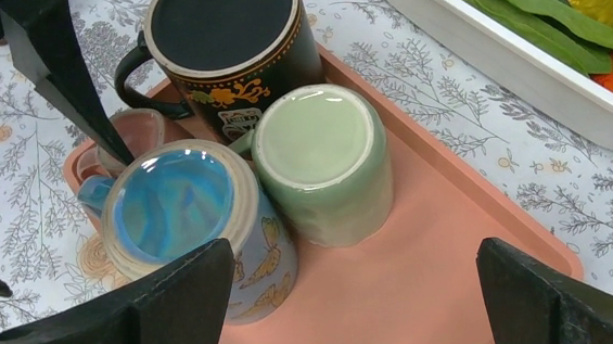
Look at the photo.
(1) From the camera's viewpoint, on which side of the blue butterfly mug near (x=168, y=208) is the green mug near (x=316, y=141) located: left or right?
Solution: right
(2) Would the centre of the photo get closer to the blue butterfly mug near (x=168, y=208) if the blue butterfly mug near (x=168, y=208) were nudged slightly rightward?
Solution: yes
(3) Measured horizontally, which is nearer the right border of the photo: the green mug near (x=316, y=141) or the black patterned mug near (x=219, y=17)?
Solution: the green mug
